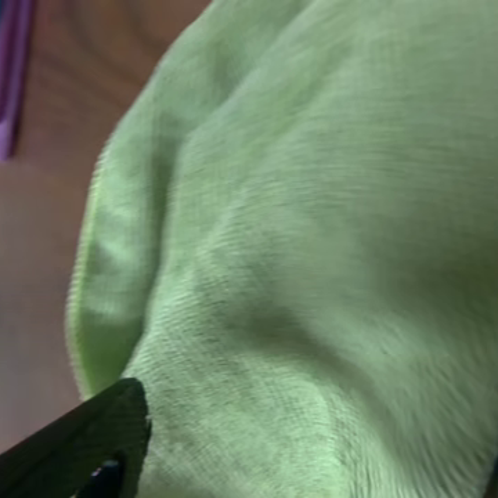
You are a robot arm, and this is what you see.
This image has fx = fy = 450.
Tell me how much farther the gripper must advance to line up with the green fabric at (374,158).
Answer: 1.0cm
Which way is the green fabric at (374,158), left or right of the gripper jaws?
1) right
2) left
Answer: 1
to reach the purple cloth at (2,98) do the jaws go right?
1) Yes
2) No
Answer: 2
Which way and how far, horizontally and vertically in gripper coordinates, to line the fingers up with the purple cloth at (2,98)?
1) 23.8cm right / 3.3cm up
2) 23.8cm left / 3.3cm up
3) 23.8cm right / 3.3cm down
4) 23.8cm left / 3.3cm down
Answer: 2
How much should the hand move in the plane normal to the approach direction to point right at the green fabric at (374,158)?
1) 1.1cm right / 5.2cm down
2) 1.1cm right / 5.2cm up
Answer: 2
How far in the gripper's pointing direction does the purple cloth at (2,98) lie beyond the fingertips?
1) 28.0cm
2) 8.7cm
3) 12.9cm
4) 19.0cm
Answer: 1
